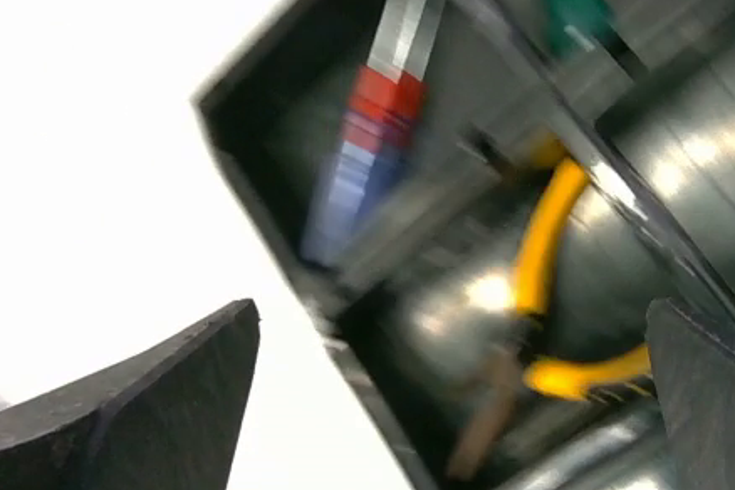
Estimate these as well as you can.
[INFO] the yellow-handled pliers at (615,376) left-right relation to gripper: right
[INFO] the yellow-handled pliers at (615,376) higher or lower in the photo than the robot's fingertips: lower
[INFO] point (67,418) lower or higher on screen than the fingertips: lower
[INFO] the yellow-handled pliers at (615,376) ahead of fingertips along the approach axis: 4.0 centimeters
